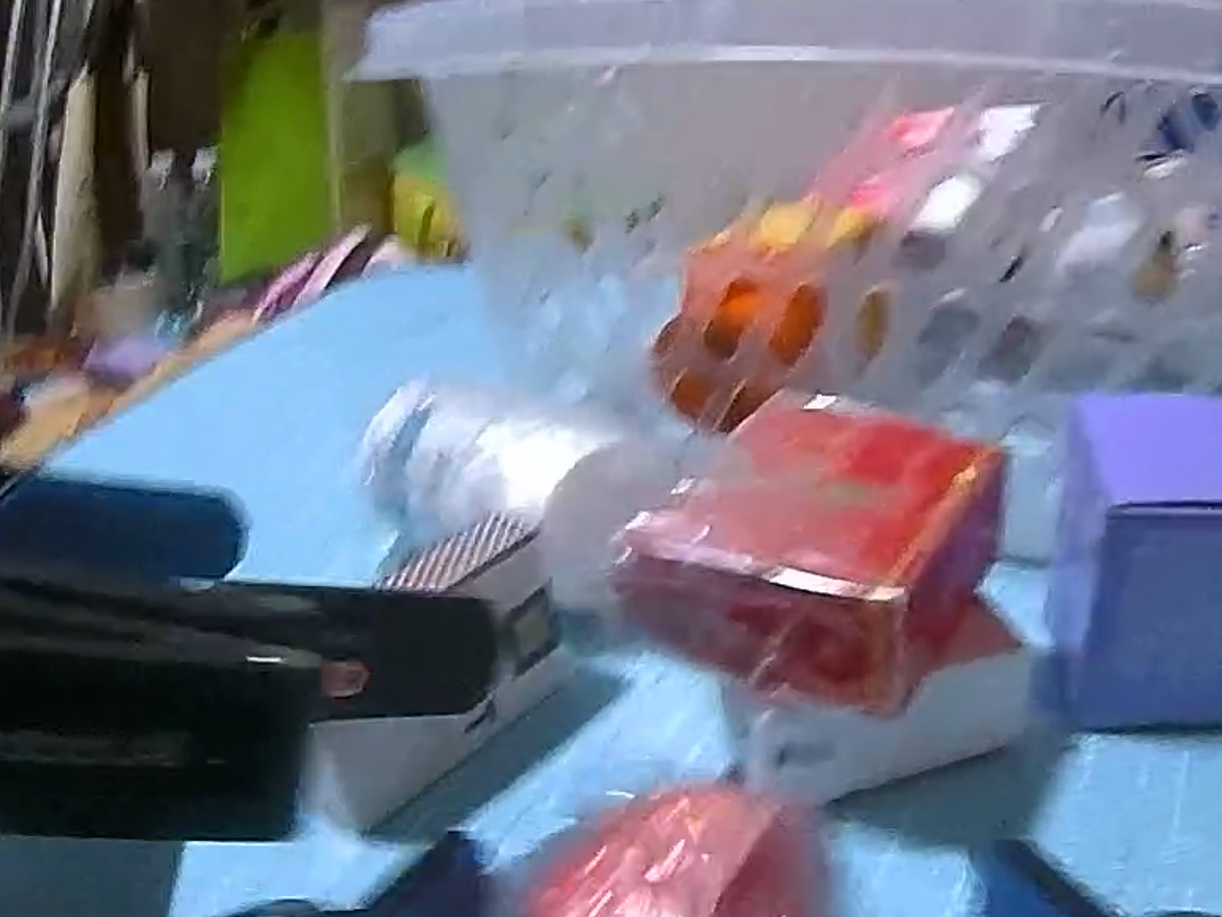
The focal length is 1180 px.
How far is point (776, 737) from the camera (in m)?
0.190
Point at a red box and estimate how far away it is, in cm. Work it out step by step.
Position in the image: (834, 547)
Edge pixels: (664, 507), (973, 595)
Span in the image = √((973 - 664)² + (595 - 507)²) = 321 px
Real span ≈ 5.2 cm
Depth = focal length × real span / span in the image = 1180 × 5.2 / 321 = 19.1 cm
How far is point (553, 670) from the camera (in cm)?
23.2
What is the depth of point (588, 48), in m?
0.220
